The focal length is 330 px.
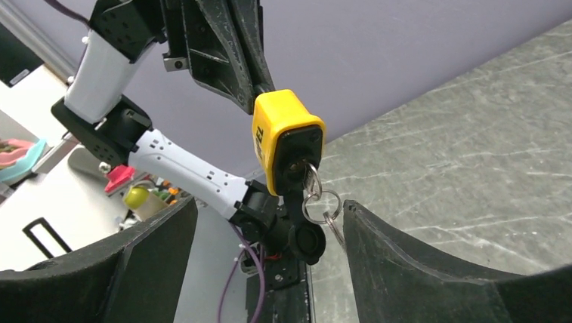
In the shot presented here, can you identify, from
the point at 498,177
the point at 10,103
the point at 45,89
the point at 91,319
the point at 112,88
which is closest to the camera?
the point at 91,319

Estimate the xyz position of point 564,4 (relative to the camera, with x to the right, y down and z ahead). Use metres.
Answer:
(0.563, -0.317, 0.671)

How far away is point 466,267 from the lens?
7.2 centimetres

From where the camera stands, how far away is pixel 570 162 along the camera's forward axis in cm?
45.5

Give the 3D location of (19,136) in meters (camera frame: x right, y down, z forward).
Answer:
(-2.262, -0.215, 2.711)

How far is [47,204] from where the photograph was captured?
8.523 feet

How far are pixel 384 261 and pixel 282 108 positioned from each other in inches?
3.78

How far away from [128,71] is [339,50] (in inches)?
18.17

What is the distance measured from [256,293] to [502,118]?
534 mm

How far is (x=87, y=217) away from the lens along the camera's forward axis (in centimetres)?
287.2

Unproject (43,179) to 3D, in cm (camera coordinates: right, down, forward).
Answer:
(-203.5, 15.5, 268.3)

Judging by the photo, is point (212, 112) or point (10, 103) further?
point (10, 103)

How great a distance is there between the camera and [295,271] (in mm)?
575

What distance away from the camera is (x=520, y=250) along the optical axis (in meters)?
0.41

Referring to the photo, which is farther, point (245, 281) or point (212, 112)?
point (212, 112)

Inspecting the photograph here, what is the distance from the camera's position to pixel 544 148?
0.49 metres

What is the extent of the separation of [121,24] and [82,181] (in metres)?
3.22

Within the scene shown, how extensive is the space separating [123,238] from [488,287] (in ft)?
0.29

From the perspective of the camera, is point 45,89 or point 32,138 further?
point 45,89

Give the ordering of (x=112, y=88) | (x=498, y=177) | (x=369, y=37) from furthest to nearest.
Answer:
(x=369, y=37)
(x=498, y=177)
(x=112, y=88)

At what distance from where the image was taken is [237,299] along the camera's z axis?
0.61 meters

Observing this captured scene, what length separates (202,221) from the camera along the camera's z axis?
88.4 cm

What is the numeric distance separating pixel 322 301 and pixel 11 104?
3263 millimetres
